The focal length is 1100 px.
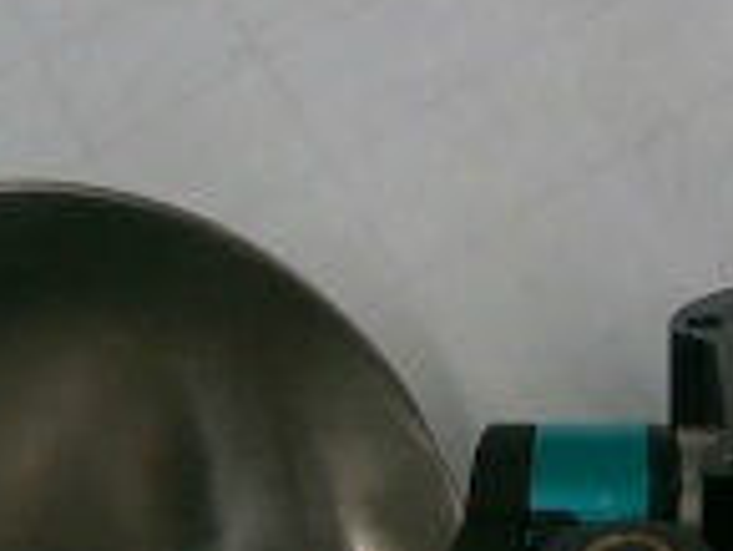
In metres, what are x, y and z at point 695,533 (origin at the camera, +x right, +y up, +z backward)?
(0.021, -0.017, -0.069)

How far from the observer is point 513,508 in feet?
0.266

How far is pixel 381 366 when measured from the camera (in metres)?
0.098

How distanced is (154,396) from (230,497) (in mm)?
12

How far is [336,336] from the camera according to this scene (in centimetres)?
10.4

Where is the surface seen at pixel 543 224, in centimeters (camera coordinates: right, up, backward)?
(2.0, 0.6, -12.3)

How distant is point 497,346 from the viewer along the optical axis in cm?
11.8

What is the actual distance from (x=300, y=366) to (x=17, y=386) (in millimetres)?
26

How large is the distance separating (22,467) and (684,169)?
2.88 inches

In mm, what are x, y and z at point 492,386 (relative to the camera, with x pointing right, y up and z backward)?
(13, -12, -116)

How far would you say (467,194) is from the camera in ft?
0.420

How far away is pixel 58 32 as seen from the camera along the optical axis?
0.158 metres

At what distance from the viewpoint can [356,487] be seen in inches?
3.93

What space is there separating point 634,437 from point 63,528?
0.053m

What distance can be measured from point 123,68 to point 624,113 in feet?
0.211

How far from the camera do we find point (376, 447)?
0.328 feet

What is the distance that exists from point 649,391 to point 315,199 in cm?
4.8

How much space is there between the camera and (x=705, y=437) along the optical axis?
3.20 inches
